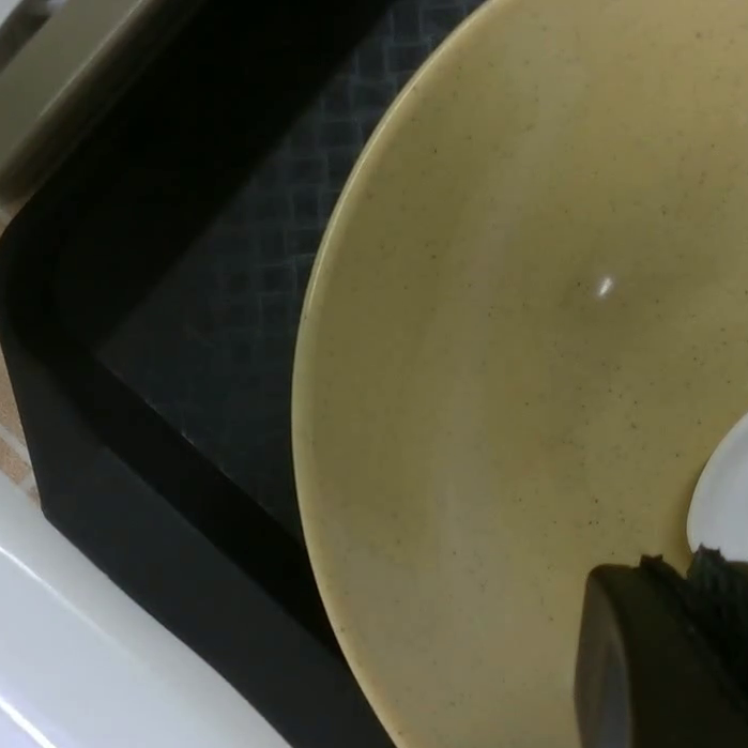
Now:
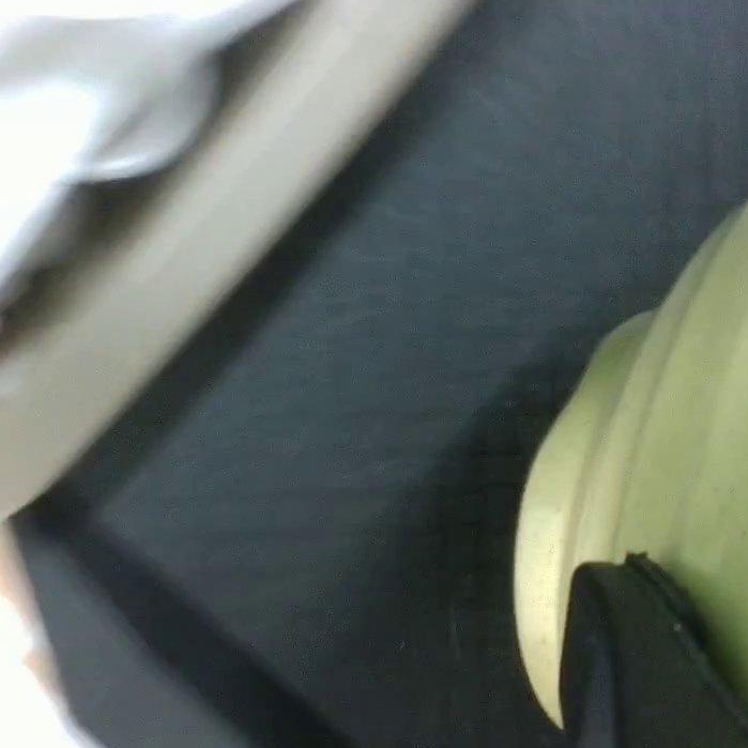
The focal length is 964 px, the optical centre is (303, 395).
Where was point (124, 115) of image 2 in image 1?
out of view
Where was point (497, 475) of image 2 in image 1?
hidden
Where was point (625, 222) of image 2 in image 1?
hidden
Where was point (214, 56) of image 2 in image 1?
out of view
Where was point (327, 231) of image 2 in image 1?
[283, 107]
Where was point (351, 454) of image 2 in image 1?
hidden
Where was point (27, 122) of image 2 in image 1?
out of view
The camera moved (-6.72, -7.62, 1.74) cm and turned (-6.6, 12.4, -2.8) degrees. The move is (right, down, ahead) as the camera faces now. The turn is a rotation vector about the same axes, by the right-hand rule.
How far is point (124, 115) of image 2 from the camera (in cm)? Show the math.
Match in image 1: out of view, so can't triangulate
Depth by eye ≈ 16.7 cm
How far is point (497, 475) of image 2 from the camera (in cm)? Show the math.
Match in image 1: hidden, so can't triangulate
Depth by eye ≈ 26.0 cm
